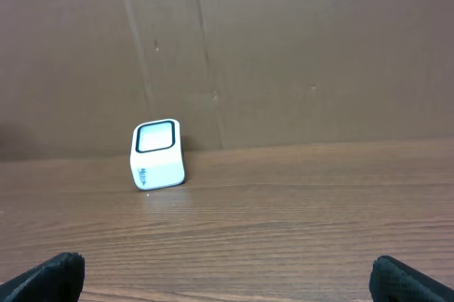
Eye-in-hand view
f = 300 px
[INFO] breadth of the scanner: 3.5 inches
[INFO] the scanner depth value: 20.3 inches
